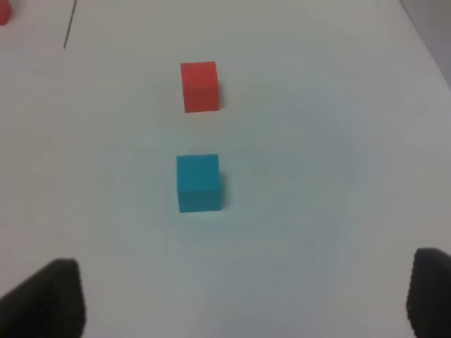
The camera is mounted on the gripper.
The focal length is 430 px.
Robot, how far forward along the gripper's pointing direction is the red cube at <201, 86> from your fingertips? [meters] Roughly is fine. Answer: 0.38
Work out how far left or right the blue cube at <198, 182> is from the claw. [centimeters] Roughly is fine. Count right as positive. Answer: -2
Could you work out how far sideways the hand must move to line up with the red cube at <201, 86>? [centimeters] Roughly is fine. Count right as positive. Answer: -2
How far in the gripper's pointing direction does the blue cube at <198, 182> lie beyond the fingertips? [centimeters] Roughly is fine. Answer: 26
